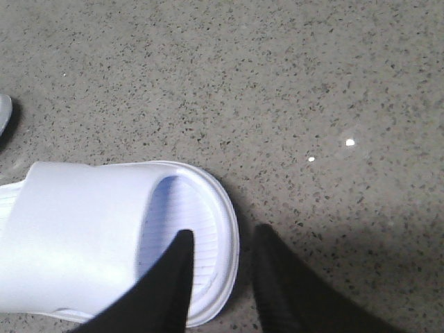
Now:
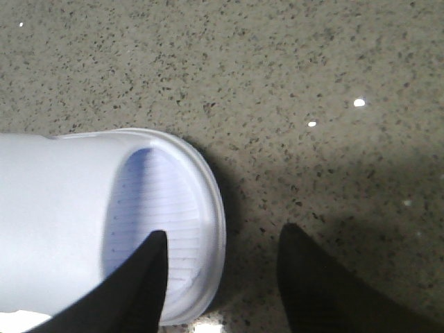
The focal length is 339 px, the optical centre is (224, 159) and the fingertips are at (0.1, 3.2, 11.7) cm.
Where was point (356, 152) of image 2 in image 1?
[348, 182]
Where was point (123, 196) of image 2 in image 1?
[151, 217]
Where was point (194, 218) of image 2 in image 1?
[212, 233]
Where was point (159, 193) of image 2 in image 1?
[182, 214]
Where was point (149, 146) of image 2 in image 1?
[175, 174]
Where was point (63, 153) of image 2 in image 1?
[105, 178]
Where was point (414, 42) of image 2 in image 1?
[394, 96]
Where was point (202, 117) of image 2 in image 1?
[219, 153]
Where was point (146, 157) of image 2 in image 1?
[171, 184]
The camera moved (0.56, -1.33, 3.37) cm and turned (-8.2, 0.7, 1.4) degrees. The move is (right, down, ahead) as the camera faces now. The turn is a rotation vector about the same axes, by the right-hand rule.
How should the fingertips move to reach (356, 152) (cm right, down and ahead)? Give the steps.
Same point in image 1: (348, 182)
Lens distortion: small
Without the rotation = (348, 182) rotated by (8.2, -0.7, -1.4) degrees = (343, 130)
Shift in y = 130 − 152 = -22 px
Pixels from centre = 130 − 159 = -29 px
Depth = (focal length × move down − pixels from centre × move ahead) ÷ shift = (339 × (-1.33) − (-29) × 3.37) ÷ (-22) = (-450.87 − (-97.73)) ÷ (-22) = -353.14 ÷ (-22) = 16.1 cm
Right of the camera = (x − centre x) × depth ÷ focal length = (356 − 224) × 16.1 ÷ 339 = 6.3 cm
Down from the camera = (y − centre y) × depth ÷ focal length = (152 − 159) × 16.1 ÷ 339 = -0.3 cm
Offset = (right, down, depth) − fingertips = (6.3, -0.3, 16.1) − (0.1, 3.2, 11.7) = (6.2, -3.5, 4.4) cm
If I closed now, would that point be between the fingertips? no
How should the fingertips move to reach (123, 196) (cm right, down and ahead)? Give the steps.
Same point in image 1: (151, 217)
Lens distortion: small
Without the rotation = (151, 217) rotated by (8.2, -0.7, -1.4) degrees = (149, 170)
Shift in x = 149 − 123 = 26 px
Pixels from centre = 149 − 224 = -75 px
Depth = (focal length × move right − pixels from centre × move ahead) ÷ shift = (339 × 0.56 − (-75) × 3.37) ÷ 26 = (189.84 − (-252.75)) ÷ 26 = 442.59 ÷ 26 = 17.0 cm
Right of the camera = (x − centre x) × depth ÷ focal length = (123 − 224) × 17.0 ÷ 339 = -5.1 cm
Down from the camera = (y − centre y) × depth ÷ focal length = (196 − 159) × 17.0 ÷ 339 = 1.9 cm
Offset = (right, down, depth) − fingertips = (-5.1, 1.9, 17.0) − (0.1, 3.2, 11.7) = (-5.2, -1.3, 5.3) cm
If I closed now, would that point be between the fingertips? no
